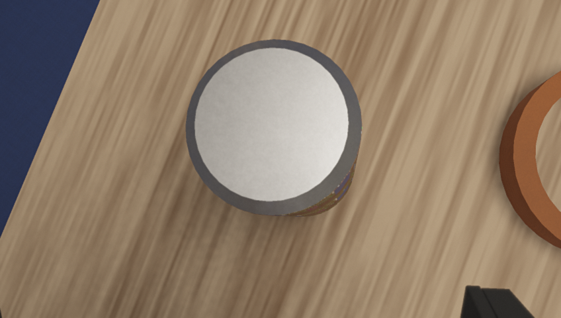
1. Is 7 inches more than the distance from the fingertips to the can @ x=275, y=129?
Yes
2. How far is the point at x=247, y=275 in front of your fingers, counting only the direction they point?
17.3 centimeters
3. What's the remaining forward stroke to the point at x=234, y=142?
7.8 centimeters
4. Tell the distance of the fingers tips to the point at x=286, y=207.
7.3 centimeters
